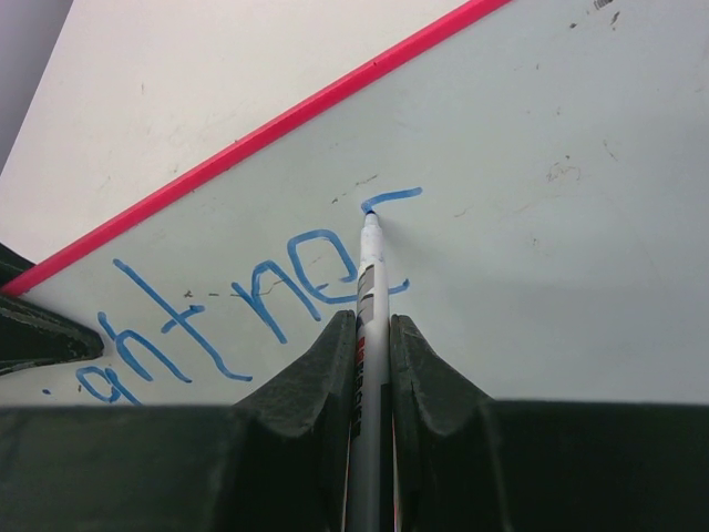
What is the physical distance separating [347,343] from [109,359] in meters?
0.146

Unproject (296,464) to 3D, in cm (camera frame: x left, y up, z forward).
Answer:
(0.5, -1.9, 4.6)

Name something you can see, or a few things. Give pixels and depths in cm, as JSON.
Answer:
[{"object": "board", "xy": [579, 223], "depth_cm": 18.1}, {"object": "white marker", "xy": [370, 310], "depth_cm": 14.1}]

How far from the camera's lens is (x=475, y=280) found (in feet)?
0.637

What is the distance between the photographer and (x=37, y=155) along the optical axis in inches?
25.10

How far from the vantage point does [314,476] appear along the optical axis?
2.00 inches

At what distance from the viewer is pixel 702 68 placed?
0.152 meters

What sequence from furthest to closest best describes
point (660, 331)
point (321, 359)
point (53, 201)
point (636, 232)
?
point (53, 201), point (660, 331), point (636, 232), point (321, 359)

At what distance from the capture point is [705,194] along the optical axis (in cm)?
17.4

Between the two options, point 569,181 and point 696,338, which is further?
point 696,338

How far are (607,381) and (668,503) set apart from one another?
0.743 feet

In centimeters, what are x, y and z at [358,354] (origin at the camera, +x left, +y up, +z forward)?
(-0.1, -2.2, 12.2)

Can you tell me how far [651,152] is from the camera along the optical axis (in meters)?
0.167

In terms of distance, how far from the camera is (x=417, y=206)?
0.177 meters

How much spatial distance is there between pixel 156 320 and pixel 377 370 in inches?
4.86

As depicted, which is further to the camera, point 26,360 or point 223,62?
point 223,62

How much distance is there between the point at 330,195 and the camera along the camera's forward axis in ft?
0.574

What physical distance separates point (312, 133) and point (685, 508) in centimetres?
15.2
